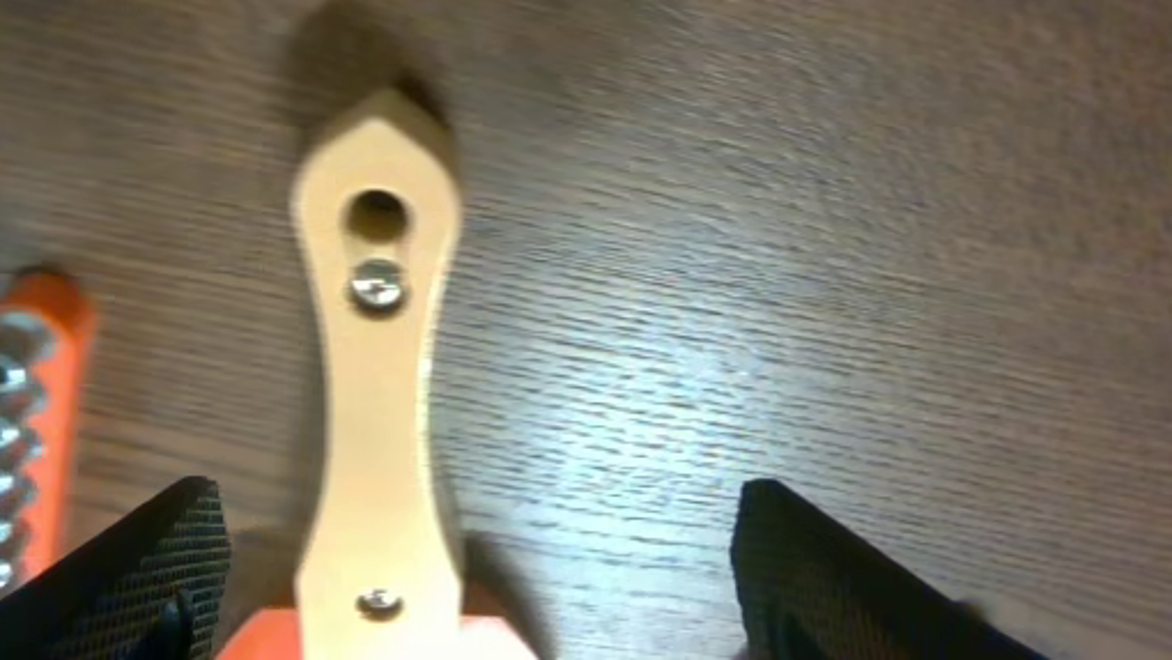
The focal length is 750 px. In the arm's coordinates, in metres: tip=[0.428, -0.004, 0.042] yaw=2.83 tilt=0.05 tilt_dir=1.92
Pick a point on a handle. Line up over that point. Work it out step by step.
Handle: at (373, 362)
Going straight down, the gripper lands at: (468, 308)
Offset right in the picture ≈ -0.016 m
Offset up in the picture ≈ -0.002 m
Picture right, in the arm's axes = (cos(yaw), sin(yaw)) = (cos(2.83), sin(2.83)) = (-0.952, 0.307)
Picture up, in the arm's axes = (-sin(yaw), cos(yaw)) = (-0.307, -0.952)
Move = offset right × picture right + offset up × picture up = -0.016 × (-0.952, 0.307) + (-0.002) × (-0.307, -0.952) = (0.016, -0.003) m
New position = tip + move = (0.428, -0.004) + (0.016, -0.003) = (0.444, -0.007) m
Distance to move = √(0.016² + (-0.003)²) = 0.016 m
Already lined up (within 0.02 m)? 0.016 < 0.02, so yes
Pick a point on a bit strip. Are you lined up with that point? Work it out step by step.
Bit strip: at (10, 454)
Going straight down, the gripper lands at: (468, 308)
Offset right in the picture ≈ -0.083 m
Offset up in the picture ≈ -0.022 m
Picture right, in the arm's axes = (cos(yaw), sin(yaw)) = (cos(2.83), sin(2.83)) = (-0.952, 0.307)
Picture up, in the arm's axes = (-sin(yaw), cos(yaw)) = (-0.307, -0.952)
Move = offset right × picture right + offset up × picture up = -0.083 × (-0.952, 0.307) + (-0.022) × (-0.307, -0.952) = (0.086, -0.005) m
New position = tip + move = (0.428, -0.004) + (0.086, -0.005) = (0.514, -0.009) m
Distance to move = √(0.086² + (-0.005)²) = 0.086 m
Lined up (within 0.02 m)? 0.086 ≥ 0.02, so no
